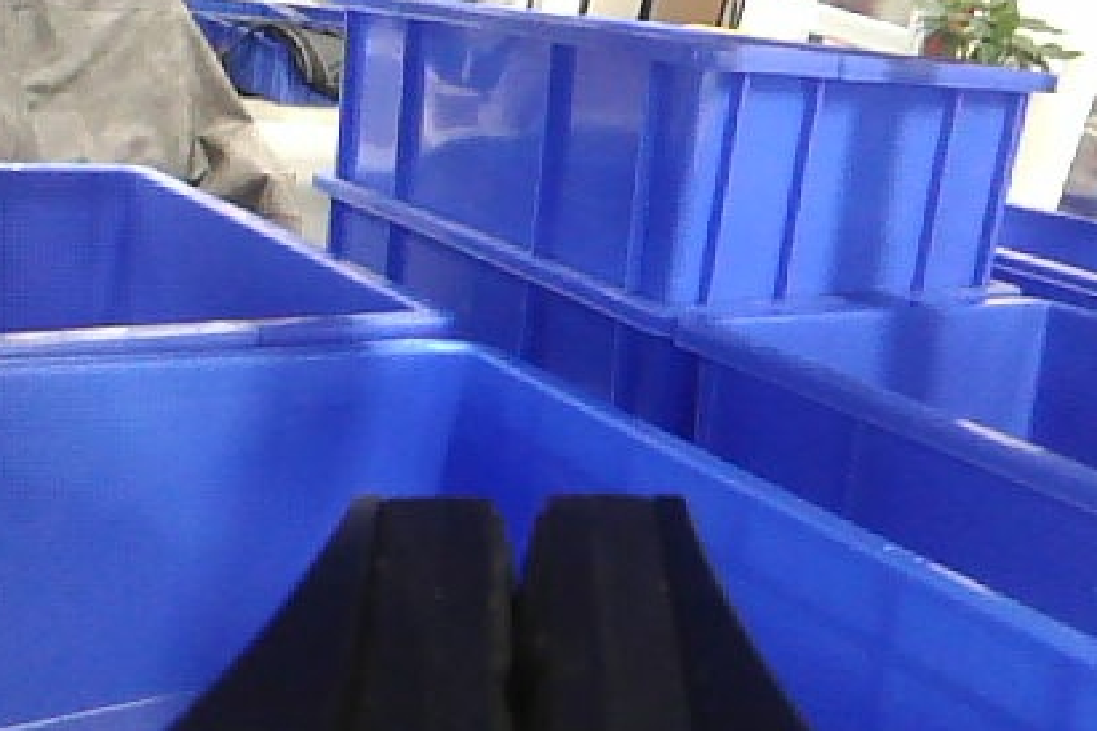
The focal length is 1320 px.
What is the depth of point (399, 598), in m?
0.099
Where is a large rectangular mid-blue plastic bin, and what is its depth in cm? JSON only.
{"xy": [676, 164], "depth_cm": 76.8}
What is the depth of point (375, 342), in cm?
64.4
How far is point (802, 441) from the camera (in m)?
0.680
